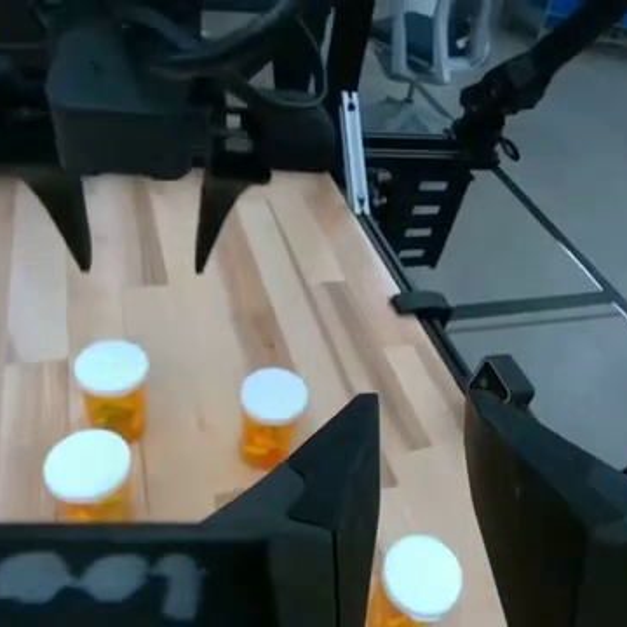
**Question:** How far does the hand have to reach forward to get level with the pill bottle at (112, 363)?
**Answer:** 24.5 centimeters

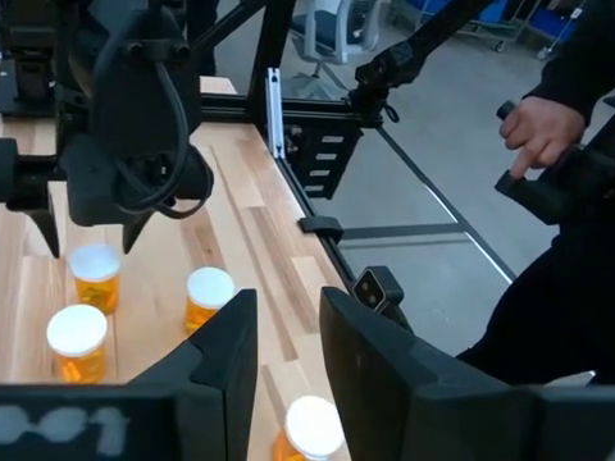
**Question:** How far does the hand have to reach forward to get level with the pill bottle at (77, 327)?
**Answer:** 18.9 centimeters

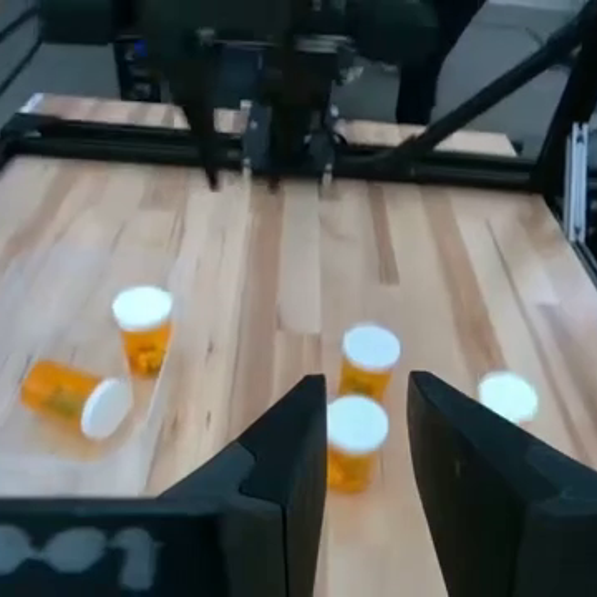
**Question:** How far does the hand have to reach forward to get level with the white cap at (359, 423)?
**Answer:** 22.2 centimeters

